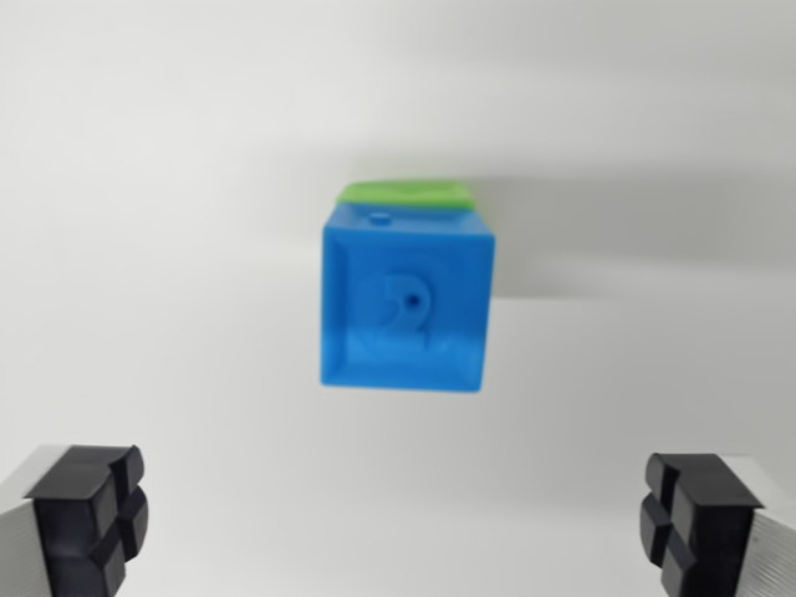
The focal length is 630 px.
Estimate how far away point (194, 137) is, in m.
0.288
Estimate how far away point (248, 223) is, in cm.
29.9
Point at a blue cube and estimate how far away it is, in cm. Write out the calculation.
Pixel: (407, 270)
Opposite edges: (322, 292), (489, 301)
Size in the image = sqrt((489 - 322)**2 + (301 - 292)**2) = 167 px
Real size ~ 5.3 cm
Distance = focal length * real size / size in the image = 630 * 5.3 / 167 = 20.0 cm
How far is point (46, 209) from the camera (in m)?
0.298
